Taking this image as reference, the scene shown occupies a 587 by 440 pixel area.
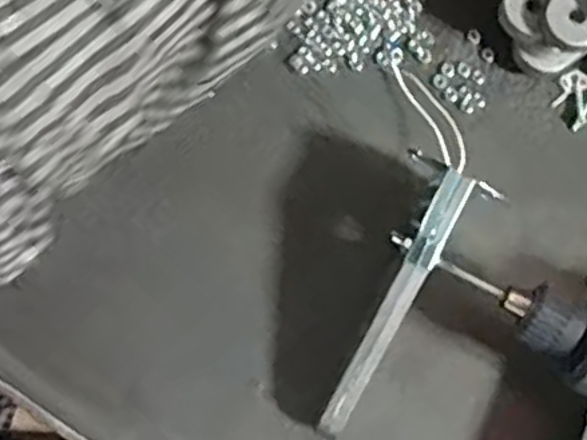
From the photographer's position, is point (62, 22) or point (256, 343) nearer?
point (62, 22)

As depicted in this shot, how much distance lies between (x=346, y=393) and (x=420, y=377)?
0.059 m

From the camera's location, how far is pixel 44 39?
0.915ft

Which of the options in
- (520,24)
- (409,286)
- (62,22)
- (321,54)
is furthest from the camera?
(321,54)

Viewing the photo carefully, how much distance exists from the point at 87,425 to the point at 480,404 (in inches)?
7.61

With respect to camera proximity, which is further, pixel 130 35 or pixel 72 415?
pixel 72 415

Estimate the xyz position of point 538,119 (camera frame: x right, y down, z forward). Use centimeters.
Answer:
(13.0, -5.3, 41.4)

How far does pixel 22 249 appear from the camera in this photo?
0.315m

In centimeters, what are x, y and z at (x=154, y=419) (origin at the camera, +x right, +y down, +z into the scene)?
(-6.9, 9.8, 38.8)

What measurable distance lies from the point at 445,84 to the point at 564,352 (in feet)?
0.531

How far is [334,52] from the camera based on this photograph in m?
0.418

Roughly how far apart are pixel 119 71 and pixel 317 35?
152mm

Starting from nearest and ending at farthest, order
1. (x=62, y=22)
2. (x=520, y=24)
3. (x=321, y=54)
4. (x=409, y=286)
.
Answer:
(x=62, y=22) < (x=409, y=286) < (x=520, y=24) < (x=321, y=54)

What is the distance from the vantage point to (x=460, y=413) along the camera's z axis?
1.266 ft

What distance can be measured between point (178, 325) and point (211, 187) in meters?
0.074

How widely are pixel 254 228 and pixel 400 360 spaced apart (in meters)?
0.100

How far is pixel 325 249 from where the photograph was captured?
400 millimetres

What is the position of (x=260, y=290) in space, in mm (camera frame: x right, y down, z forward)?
(-17, 36, 403)

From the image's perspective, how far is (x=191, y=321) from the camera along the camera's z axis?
15.87 inches

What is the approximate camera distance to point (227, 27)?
0.311m

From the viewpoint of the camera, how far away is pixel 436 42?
41.8 cm

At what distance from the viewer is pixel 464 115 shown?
0.414 metres
